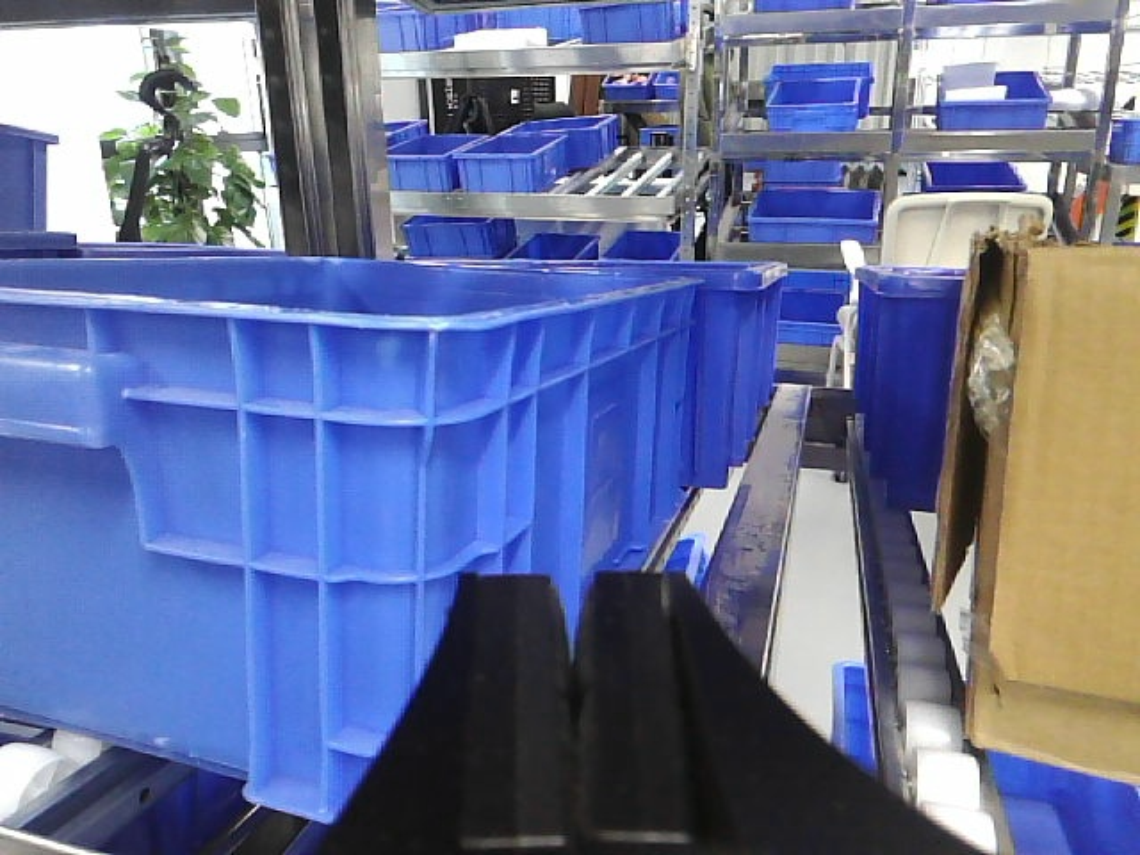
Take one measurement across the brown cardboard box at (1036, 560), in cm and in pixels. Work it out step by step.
Actual size ≈ 18.8 cm
Edges: (1036, 246), (1036, 757)
Size in the image = 757 - 246 = 511 px
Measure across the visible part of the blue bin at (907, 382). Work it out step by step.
Actual size ≈ 17.2 cm
Edges: (905, 508), (910, 267)
Size in the image = √((910 - 905)² + (508 - 267)²) = 241 px
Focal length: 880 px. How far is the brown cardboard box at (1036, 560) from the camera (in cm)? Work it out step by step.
Depth = focal length · actual size / size in the image = 880 · 18.8 / 511 = 32.4 cm
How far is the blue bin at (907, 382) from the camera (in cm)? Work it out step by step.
Depth = focal length · actual size / size in the image = 880 · 17.2 / 241 = 62.8 cm
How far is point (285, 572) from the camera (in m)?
0.27
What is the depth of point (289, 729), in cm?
29.1
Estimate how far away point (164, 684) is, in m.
0.31
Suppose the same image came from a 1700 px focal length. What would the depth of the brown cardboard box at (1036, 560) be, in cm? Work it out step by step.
Depth = focal length · actual size / size in the image = 1700 · 18.8 / 511 = 62.5 cm
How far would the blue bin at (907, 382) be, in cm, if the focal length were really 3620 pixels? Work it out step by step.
Depth = focal length · actual size / size in the image = 3620 · 17.2 / 241 = 258.4 cm
